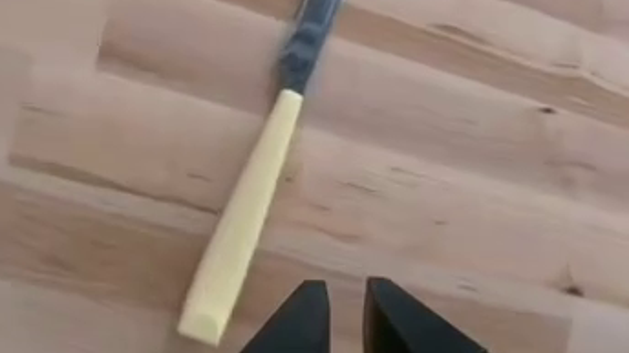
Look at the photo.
Input: How deep is the knife at pixel (x=275, y=127) relative to the fingertips, in the gripper's pointing direction in centimetres?
Output: 15.3
Input: Identify whether the knife at pixel (x=275, y=127) is left or right of the gripper in the image.
Output: left
